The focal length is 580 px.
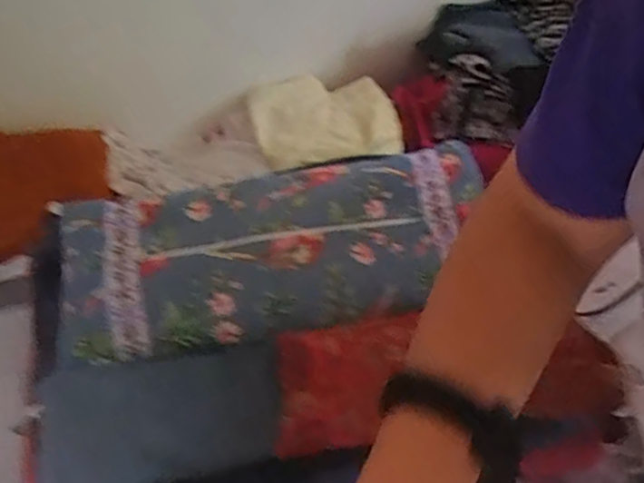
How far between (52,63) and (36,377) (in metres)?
0.333

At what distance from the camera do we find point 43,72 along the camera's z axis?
62.3 cm

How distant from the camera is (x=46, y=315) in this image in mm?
526

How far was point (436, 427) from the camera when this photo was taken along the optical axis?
0.301 metres

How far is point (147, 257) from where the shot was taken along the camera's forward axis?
51.1cm

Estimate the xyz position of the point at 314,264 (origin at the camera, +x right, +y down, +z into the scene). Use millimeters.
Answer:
(-7, 21, 512)

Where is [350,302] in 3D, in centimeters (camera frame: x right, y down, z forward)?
(2.5, 5.4, 51.2)

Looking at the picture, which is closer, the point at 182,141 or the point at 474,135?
the point at 474,135

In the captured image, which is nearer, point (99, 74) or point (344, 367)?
point (344, 367)

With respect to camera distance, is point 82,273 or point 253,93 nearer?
point 82,273

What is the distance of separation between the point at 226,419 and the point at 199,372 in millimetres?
43

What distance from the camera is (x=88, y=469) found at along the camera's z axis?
424mm

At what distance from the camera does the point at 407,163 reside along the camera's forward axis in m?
0.603

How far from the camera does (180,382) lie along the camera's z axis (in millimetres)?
460

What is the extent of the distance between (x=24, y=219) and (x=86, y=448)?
0.321 meters

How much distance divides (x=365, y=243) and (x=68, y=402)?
0.281 metres

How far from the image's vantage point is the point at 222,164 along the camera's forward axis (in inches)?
30.15

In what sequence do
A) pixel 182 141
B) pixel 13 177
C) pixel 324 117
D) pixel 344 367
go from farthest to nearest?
pixel 182 141
pixel 324 117
pixel 13 177
pixel 344 367

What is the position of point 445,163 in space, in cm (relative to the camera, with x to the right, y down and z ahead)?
(13.0, -8.1, 60.6)

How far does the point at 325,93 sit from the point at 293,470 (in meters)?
0.504

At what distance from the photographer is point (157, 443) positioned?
442 mm

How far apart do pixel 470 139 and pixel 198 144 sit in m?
0.389

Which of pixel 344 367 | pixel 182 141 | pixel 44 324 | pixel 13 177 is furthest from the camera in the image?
pixel 182 141
